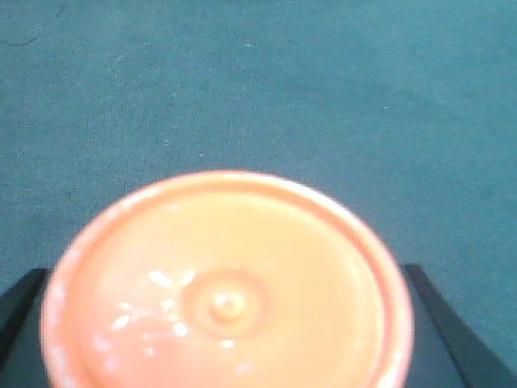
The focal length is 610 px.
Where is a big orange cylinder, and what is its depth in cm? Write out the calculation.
Location: (228, 315)
Edge pixels: (42, 314), (410, 314)
Span in pixels = 410 − 42 = 368 px
Real span ≈ 4.9 cm
Distance = focal length × real span ÷ span in pixels = 610 × 4.9 ÷ 368 = 8.1 cm
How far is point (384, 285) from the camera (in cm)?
8.7
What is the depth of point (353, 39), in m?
0.728
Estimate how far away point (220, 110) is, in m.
0.629
